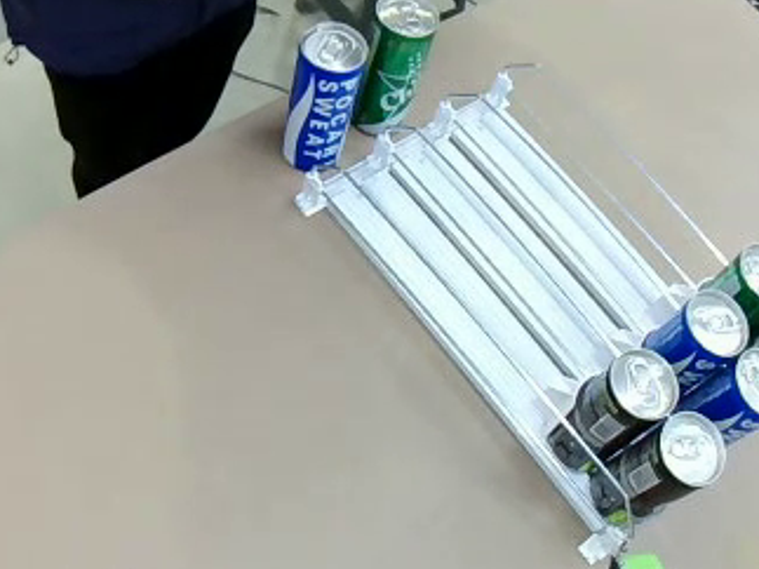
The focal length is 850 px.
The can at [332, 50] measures 4.8 cm across.
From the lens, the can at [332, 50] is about 61.2 cm away.
